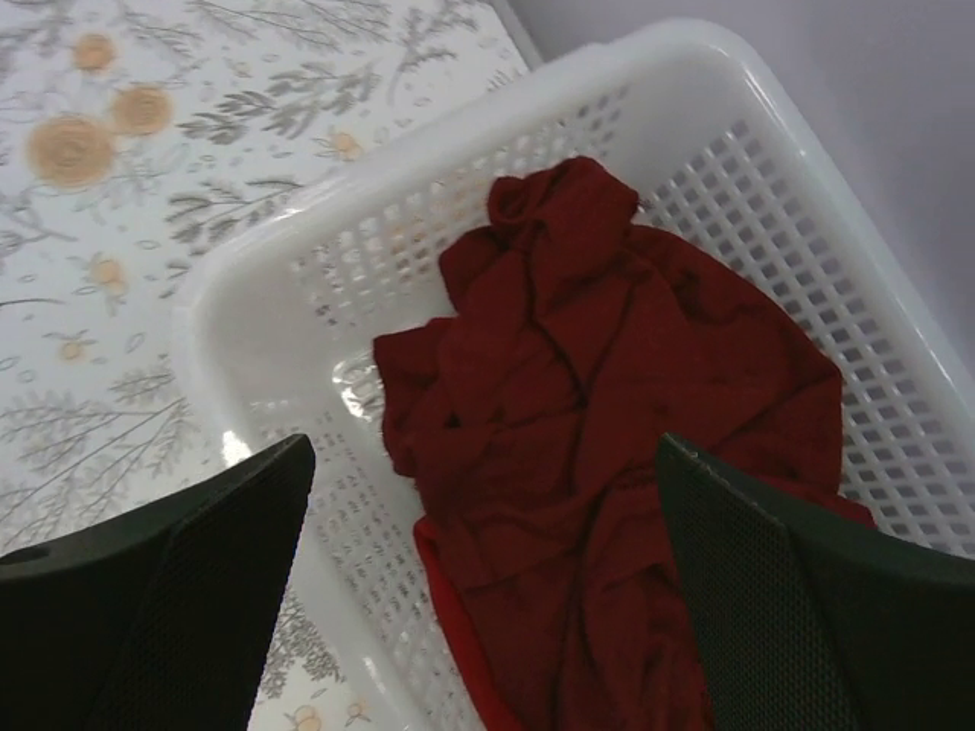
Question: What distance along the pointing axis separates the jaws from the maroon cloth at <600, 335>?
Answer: around 3.8 in

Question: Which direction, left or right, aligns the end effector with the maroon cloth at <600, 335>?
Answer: right

